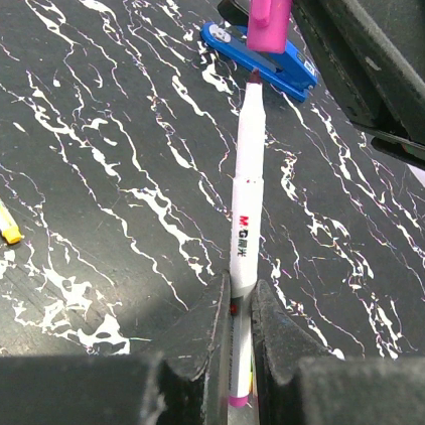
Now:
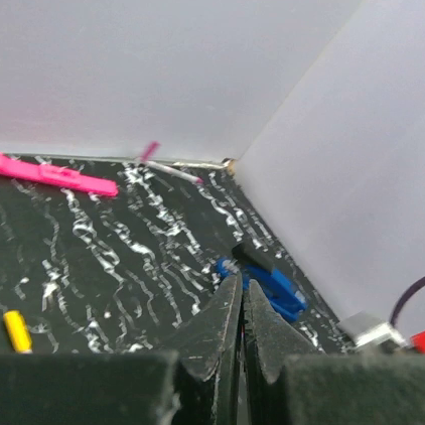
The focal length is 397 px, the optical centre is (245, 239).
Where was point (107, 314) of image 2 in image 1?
[57, 82]
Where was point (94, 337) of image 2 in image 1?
[42, 109]
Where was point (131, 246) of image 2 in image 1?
[82, 1]
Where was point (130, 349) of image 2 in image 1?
[92, 124]
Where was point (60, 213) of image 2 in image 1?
out of view
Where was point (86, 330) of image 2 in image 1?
[29, 100]
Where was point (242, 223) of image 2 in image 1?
out of view
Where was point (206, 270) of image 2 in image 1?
[189, 37]
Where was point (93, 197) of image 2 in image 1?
out of view
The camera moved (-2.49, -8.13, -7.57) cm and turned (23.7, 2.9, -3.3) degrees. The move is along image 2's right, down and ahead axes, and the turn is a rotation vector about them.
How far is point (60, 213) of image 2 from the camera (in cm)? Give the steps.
Same point in image 1: out of view, so can't triangulate
Depth ~ 49.1 cm
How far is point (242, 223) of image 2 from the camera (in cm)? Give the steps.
Same point in image 1: out of view, so can't triangulate
Depth ~ 73.4 cm
